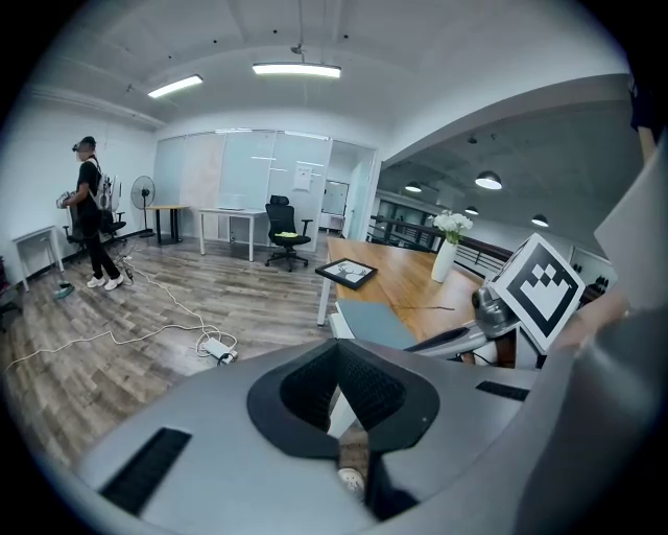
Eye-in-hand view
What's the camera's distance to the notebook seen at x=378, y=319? It's about 0.33 metres away.
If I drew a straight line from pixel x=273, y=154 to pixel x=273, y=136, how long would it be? approx 0.38 metres
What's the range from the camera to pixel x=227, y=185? The depth is 2.64 metres.
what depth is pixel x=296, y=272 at Approximately 2.24 metres.
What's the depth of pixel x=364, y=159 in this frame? Around 3.30 metres.
